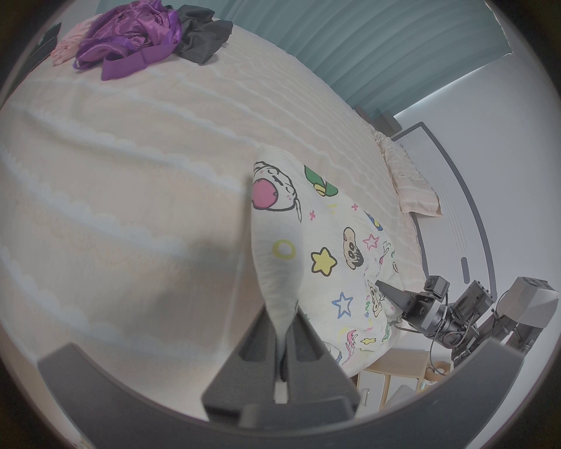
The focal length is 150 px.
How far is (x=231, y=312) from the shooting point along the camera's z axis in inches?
4.38

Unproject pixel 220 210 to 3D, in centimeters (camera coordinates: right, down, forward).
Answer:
(-5.5, -1.3, 13.4)

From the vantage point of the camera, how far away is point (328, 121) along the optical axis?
15.89 inches

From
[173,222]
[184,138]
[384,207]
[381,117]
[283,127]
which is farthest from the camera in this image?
[381,117]

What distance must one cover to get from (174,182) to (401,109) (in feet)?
6.688

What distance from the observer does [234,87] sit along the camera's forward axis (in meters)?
0.206

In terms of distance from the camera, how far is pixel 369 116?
1.306m

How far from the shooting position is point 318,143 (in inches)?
11.62

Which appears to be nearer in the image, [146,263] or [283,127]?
[146,263]

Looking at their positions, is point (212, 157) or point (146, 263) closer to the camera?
point (146, 263)

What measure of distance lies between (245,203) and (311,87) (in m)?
0.676

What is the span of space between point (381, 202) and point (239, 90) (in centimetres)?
49.6

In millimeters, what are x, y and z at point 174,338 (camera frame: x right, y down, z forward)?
(-77, 83, 80)

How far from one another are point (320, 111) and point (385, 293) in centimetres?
50.9

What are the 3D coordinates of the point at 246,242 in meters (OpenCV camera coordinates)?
(-0.032, 0.017, 0.139)

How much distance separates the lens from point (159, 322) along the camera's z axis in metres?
0.079

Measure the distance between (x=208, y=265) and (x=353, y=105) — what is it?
6.086 feet

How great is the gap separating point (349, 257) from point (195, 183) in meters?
0.161

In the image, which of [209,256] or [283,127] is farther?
[283,127]

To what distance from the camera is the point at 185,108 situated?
0.463ft

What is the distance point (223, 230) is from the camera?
0.130 metres

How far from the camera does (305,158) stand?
0.243m

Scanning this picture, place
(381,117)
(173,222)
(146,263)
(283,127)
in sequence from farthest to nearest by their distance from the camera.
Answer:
(381,117) > (283,127) > (173,222) > (146,263)
